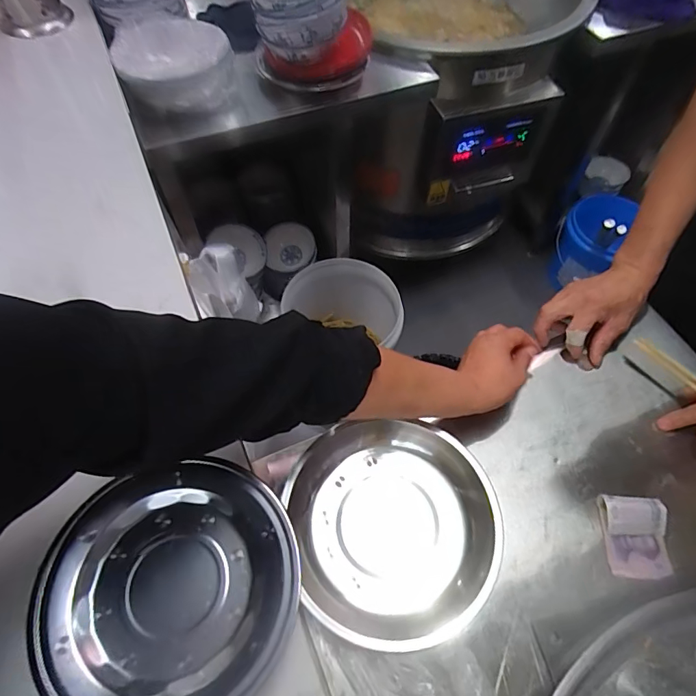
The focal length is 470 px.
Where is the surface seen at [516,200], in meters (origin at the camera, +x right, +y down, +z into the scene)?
(0.609, -0.535, 1.687)

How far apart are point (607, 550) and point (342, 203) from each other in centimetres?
102.8

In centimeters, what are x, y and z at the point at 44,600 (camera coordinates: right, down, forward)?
(-22.0, 18.3, 33.8)

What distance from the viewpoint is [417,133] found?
110.2cm

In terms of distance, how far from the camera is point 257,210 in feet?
4.51

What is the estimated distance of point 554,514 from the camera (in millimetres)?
507

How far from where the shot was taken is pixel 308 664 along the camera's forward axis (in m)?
0.35

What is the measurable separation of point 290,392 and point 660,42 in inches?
55.70

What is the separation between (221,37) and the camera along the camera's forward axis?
779mm

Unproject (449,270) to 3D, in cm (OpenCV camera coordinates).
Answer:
(42.7, -32.8, 196.6)

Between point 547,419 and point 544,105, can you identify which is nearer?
point 547,419

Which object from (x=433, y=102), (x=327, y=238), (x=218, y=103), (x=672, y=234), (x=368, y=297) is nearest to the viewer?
(x=672, y=234)

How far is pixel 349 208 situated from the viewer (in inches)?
48.68

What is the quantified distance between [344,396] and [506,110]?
3.198ft

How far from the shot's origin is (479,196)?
1281 mm

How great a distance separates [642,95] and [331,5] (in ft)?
4.30

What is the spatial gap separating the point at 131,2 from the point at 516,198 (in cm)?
132.2

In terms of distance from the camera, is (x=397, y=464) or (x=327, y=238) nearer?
(x=397, y=464)

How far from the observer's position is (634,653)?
435 millimetres

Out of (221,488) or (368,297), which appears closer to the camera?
(221,488)

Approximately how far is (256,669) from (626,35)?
4.735ft

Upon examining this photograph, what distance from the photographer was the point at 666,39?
1162 mm

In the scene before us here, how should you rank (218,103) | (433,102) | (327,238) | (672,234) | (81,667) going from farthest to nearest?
(327,238) → (433,102) → (218,103) → (672,234) → (81,667)
